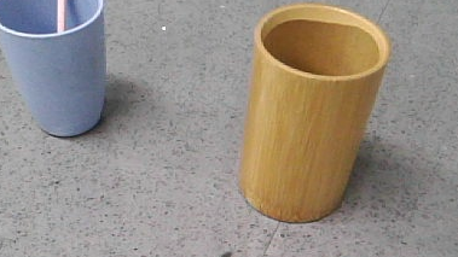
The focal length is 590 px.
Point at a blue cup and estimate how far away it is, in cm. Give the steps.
Pixel: (58, 66)
Endpoints: (7, 59), (104, 55)
Apparent size = √((104 - 7)² + (59 - 55)²) = 97 px
Real size ≈ 6.9 cm
Distance = focal length · real size / apparent size = 590 · 6.9 / 97 = 42.0 cm
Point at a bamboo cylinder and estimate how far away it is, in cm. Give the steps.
Pixel: (322, 57)
Endpoints: (266, 214), (333, 6)
Apparent size = √((333 - 266)² + (214 - 6)²) = 219 px
Real size ≈ 14.8 cm
Distance = focal length · real size / apparent size = 590 · 14.8 / 219 = 39.9 cm
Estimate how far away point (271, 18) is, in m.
0.38
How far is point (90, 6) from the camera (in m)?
0.45
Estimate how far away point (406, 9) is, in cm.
63.6
